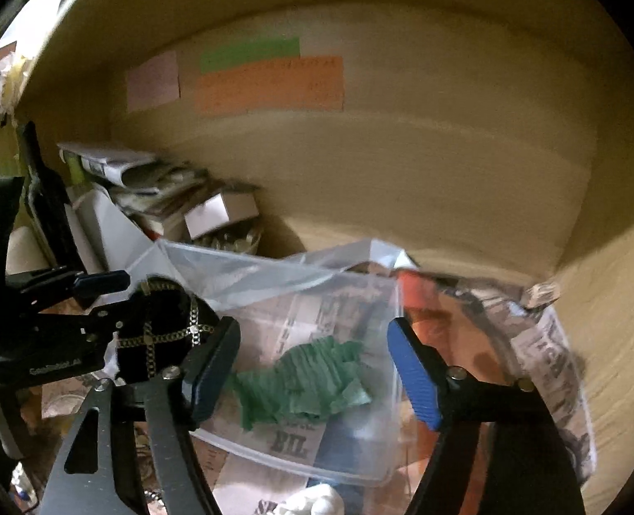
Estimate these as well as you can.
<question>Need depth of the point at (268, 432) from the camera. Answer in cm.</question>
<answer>16.5 centimetres</answer>
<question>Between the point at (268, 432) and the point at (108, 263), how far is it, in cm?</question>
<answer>28.6 centimetres</answer>
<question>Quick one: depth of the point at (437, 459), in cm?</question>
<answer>4.4 centimetres</answer>
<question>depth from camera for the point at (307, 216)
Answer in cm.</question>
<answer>33.1 centimetres</answer>
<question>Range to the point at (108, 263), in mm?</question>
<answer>255 millimetres</answer>
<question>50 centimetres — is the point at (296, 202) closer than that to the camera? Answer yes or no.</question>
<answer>yes</answer>
